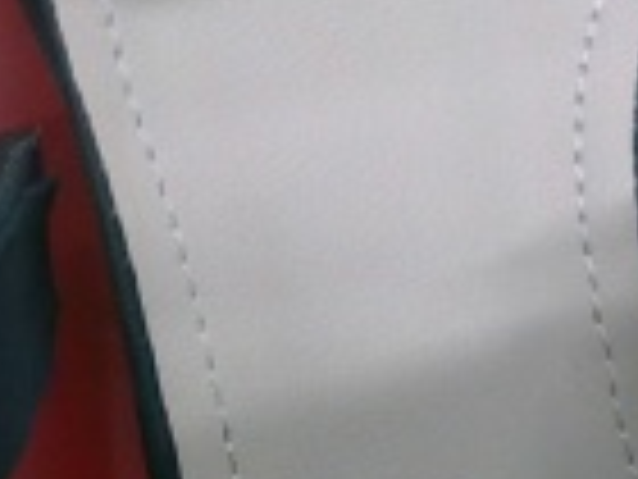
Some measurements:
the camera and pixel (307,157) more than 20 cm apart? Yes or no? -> no
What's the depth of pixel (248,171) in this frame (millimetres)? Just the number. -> 78
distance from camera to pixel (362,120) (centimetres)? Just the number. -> 8.0
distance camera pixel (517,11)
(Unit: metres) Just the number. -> 0.083
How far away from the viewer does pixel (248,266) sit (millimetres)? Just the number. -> 78
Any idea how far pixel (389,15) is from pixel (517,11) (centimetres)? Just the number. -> 1.1
